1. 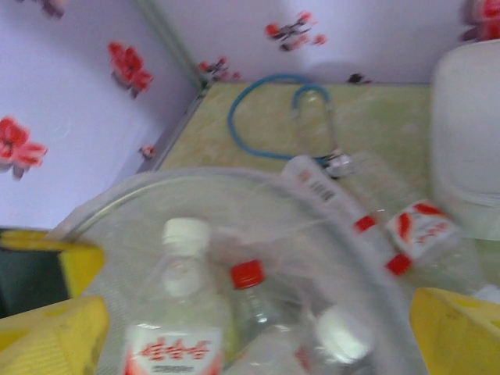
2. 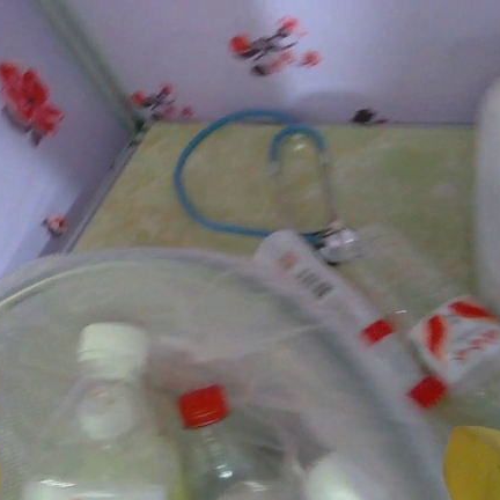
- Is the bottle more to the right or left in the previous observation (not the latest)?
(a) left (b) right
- b
